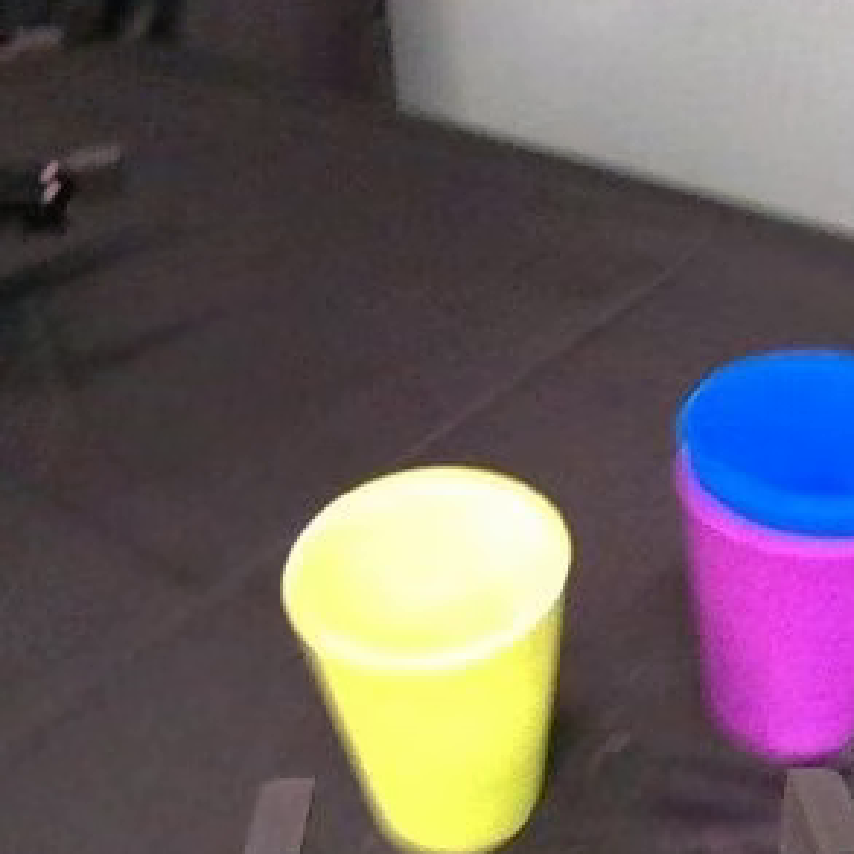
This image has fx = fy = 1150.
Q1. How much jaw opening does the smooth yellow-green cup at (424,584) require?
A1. 57 millimetres.

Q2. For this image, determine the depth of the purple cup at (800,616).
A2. 267 millimetres.

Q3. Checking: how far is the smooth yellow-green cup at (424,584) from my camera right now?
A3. 291 millimetres.

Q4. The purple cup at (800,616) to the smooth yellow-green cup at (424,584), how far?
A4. 92 millimetres.

